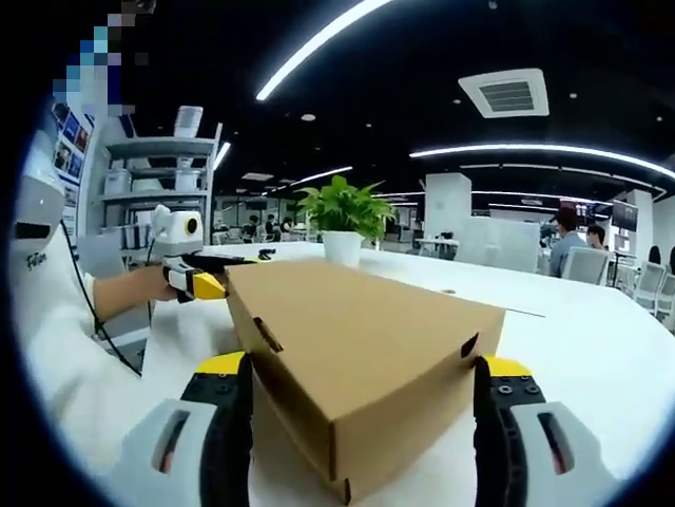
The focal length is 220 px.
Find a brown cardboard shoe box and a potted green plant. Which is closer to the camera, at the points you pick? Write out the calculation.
Brown cardboard shoe box: at (364, 356), depth ≈ 8.9 cm
Potted green plant: at (345, 211), depth ≈ 78.1 cm
Compare the depths: 8.9 < 78.1
Closer: brown cardboard shoe box
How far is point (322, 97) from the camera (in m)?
2.402
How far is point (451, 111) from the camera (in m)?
2.341
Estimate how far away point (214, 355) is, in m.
0.206
